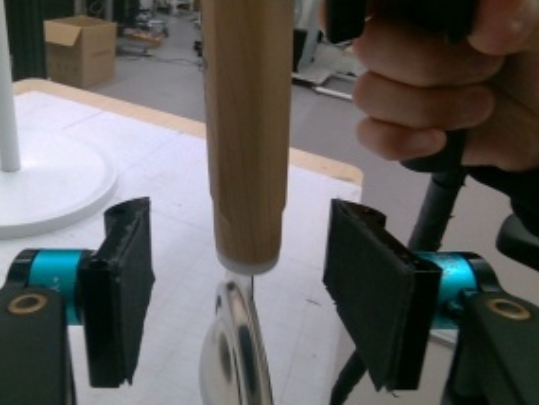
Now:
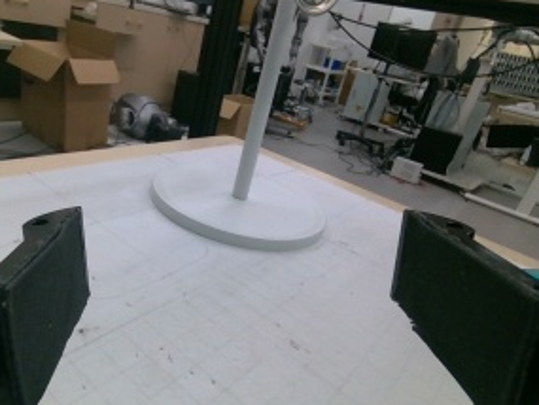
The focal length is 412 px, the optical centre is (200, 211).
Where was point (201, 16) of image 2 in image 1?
out of view
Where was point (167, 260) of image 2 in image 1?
out of view
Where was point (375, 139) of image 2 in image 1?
hidden
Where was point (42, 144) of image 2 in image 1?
out of view
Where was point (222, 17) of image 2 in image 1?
out of view
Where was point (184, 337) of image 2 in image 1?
out of view
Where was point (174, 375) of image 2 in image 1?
out of view
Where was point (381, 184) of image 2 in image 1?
hidden
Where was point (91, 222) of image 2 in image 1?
out of view
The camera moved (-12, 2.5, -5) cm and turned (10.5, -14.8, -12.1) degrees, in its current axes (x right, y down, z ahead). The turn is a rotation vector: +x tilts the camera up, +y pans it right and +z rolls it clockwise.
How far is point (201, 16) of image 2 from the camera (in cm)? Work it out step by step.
Match in image 1: out of view, so can't triangulate
Estimated depth ≈ 347.0 cm
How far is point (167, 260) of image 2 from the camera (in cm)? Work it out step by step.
Match in image 1: out of view, so can't triangulate
Estimated depth ≈ 35.9 cm
